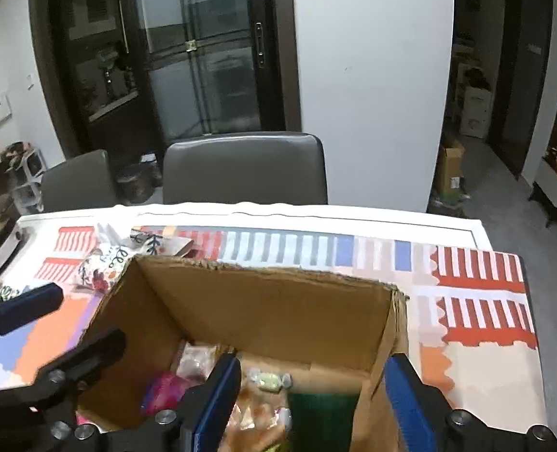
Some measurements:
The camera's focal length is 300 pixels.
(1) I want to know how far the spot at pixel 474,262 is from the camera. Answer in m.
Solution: 0.383 m
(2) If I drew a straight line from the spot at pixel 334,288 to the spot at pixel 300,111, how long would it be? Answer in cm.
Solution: 114.4 cm
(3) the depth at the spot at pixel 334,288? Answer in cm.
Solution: 20.7 cm
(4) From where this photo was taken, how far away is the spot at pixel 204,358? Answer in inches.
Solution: 11.0 in
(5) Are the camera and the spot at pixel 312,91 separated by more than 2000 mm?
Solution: No
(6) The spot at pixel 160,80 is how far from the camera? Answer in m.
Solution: 1.348 m
